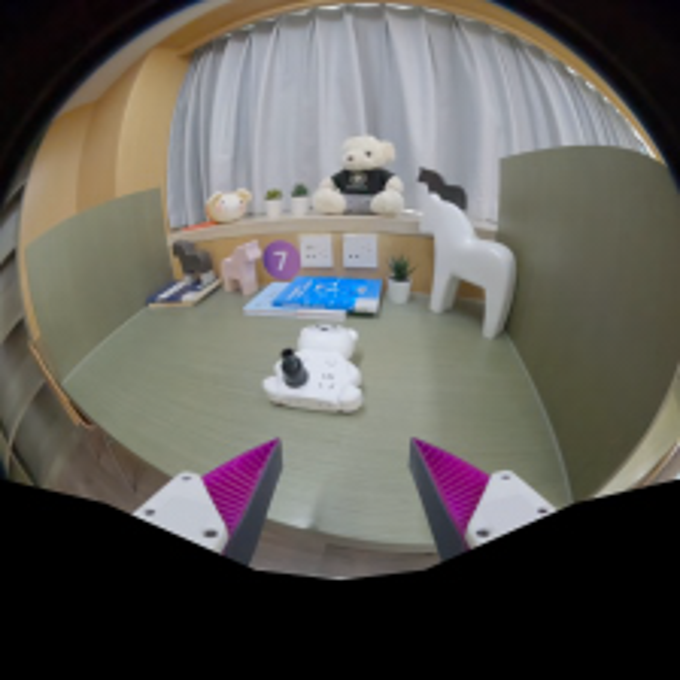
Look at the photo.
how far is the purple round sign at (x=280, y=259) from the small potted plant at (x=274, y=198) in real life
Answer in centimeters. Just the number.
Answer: 23
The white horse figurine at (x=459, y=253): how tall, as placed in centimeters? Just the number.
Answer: 24
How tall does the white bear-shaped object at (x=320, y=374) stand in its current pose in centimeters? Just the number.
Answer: 7
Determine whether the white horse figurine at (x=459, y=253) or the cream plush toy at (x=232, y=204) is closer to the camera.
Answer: white horse figurine
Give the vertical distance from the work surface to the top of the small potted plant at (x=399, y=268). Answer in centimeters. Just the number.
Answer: 10
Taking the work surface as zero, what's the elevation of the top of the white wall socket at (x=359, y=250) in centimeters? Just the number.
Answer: 14
